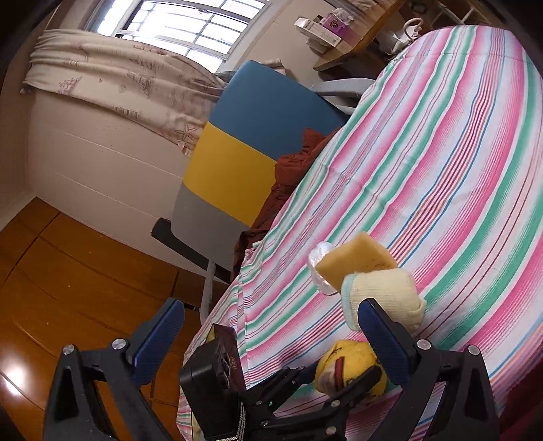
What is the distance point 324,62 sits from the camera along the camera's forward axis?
0.720m

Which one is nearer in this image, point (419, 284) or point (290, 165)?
point (419, 284)

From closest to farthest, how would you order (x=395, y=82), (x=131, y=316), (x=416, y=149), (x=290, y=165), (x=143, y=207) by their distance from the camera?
(x=416, y=149)
(x=395, y=82)
(x=290, y=165)
(x=131, y=316)
(x=143, y=207)

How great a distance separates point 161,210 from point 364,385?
5.166 feet

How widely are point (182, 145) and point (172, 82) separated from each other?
1.337ft

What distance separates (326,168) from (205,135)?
786mm

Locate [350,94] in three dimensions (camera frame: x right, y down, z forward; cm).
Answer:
(23.2, -41.8, 47.1)

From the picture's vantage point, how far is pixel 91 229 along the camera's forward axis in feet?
4.571

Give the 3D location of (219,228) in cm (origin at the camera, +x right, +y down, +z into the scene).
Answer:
(-28.8, -5.2, 116.4)

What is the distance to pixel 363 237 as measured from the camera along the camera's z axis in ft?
0.610

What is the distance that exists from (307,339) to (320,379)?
0.124 meters

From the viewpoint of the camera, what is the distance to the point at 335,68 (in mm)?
825

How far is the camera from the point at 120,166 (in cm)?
113.4

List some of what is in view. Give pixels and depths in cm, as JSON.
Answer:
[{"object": "yellow rolled sock", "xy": [353, 370], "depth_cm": 12.9}, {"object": "colour-block chair", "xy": [238, 163], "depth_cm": 94.8}]

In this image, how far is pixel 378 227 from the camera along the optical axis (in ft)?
0.778

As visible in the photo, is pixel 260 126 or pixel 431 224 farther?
pixel 260 126

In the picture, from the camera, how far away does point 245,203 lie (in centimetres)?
105.5

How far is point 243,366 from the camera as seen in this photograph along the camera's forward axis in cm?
37.6
